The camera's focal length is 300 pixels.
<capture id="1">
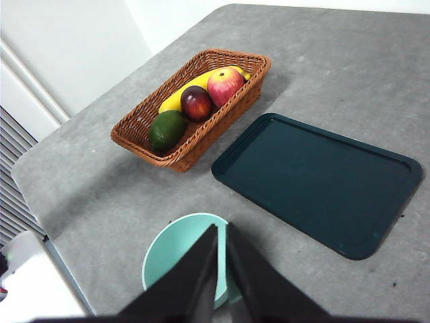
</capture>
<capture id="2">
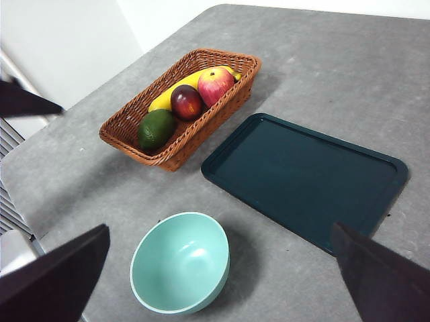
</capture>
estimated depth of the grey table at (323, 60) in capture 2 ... 611mm
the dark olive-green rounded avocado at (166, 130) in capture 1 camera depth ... 536mm
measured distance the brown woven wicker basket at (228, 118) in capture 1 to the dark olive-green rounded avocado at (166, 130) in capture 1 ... 113mm
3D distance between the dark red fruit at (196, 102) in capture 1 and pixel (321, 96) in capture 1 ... 225mm
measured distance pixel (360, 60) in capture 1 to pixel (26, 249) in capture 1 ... 690mm
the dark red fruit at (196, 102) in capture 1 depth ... 551mm
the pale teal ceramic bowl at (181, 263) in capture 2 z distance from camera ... 397mm
